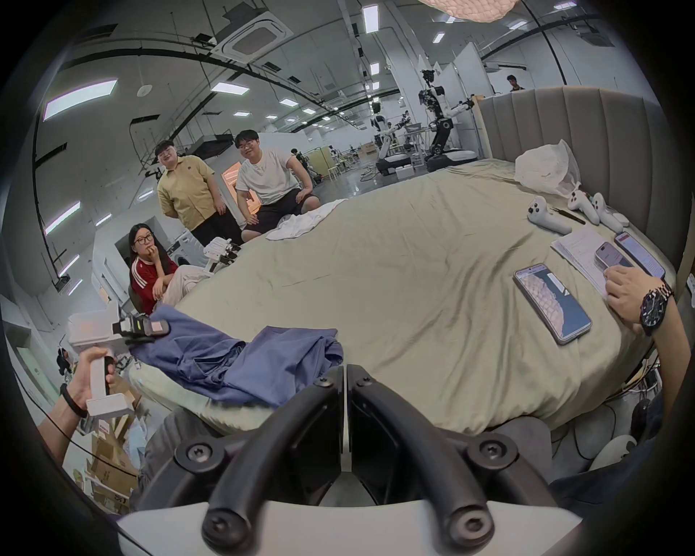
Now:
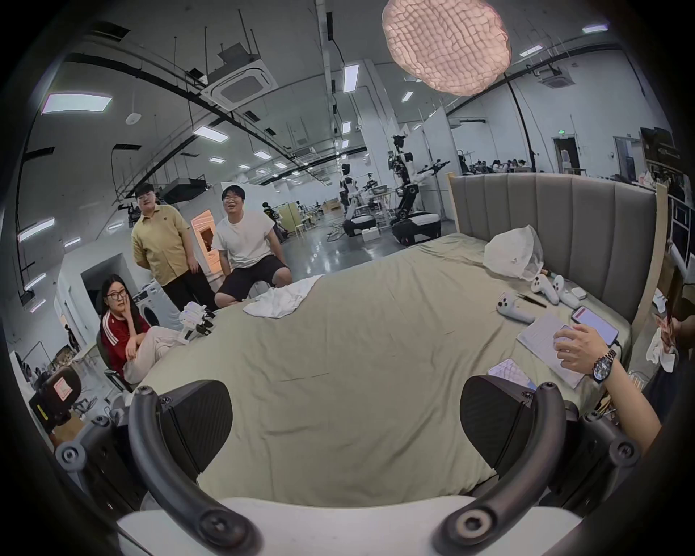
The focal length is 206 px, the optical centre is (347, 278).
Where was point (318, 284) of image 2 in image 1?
[339, 206]
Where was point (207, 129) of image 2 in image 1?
[225, 84]
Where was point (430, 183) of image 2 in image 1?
[466, 121]
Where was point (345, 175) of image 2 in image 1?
[376, 113]
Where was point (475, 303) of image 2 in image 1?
[503, 211]
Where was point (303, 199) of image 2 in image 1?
[336, 144]
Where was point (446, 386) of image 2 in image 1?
[461, 286]
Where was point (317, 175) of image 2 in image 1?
[350, 119]
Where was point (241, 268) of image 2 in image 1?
[267, 205]
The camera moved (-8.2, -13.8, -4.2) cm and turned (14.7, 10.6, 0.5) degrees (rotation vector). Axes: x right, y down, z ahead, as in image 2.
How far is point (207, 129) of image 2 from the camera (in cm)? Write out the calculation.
In image 1: (225, 84)
Lens distortion: too large to triangulate
Estimated depth ≈ 287.9 cm
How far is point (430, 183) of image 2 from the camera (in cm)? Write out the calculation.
In image 1: (466, 121)
Lens distortion: too large to triangulate
Estimated depth ≈ 343.5 cm
